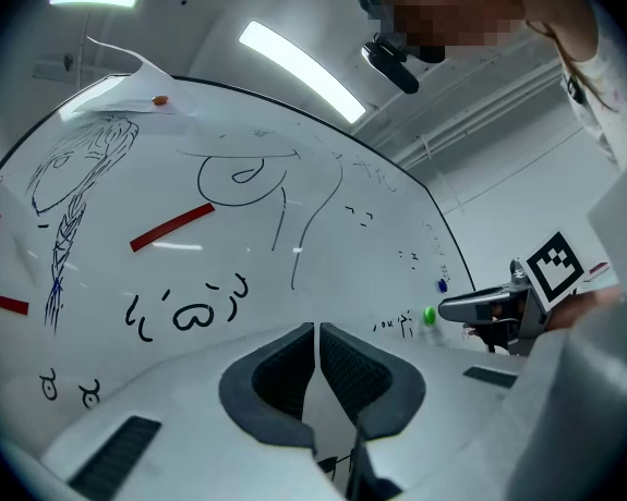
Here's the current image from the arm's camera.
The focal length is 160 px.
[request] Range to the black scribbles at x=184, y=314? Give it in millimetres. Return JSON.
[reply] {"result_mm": 96}
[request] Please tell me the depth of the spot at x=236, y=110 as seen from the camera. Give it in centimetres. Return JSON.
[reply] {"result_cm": 23.4}
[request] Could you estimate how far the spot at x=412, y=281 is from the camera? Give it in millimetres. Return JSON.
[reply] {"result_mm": 256}
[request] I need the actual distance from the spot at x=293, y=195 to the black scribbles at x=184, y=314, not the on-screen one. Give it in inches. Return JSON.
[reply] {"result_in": 6.8}
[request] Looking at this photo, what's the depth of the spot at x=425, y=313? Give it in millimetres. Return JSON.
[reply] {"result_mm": 227}
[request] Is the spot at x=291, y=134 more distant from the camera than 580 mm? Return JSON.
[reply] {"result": false}
